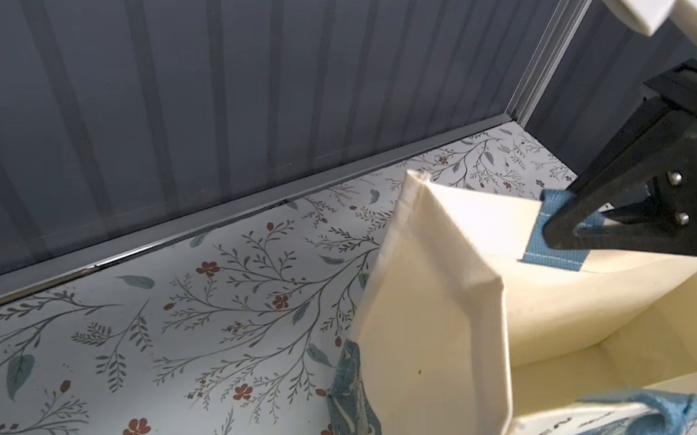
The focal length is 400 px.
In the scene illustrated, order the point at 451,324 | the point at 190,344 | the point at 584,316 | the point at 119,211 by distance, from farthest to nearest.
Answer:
the point at 119,211, the point at 190,344, the point at 584,316, the point at 451,324

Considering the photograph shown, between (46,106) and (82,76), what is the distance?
0.105ft

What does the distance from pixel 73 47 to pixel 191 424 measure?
0.266 metres

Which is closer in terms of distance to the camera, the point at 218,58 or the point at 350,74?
the point at 218,58

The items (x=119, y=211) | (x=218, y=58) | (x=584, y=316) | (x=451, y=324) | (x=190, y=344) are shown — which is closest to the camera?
(x=451, y=324)

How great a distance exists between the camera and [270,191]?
0.508m

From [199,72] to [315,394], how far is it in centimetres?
28.1

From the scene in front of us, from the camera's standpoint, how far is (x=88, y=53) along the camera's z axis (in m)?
0.339

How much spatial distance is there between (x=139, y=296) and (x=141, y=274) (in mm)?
23

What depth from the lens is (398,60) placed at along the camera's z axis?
0.524m

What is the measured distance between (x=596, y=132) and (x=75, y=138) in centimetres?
74.2

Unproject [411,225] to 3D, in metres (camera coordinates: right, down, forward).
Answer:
(0.029, 0.004, 0.177)

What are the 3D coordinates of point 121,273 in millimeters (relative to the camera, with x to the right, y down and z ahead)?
(-199, 51, 404)

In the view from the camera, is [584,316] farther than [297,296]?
No

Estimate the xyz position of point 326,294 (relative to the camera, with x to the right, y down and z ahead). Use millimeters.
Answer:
(-20, 77, 424)

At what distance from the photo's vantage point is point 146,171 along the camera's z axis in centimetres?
42.3

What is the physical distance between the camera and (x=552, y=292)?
25.1 centimetres

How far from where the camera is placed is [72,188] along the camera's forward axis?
15.57 inches

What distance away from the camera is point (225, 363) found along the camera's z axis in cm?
36.1

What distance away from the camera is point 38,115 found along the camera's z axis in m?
0.347

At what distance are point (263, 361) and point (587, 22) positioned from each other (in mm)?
712

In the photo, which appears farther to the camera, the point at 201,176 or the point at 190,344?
the point at 201,176

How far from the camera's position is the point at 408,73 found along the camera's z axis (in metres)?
0.552
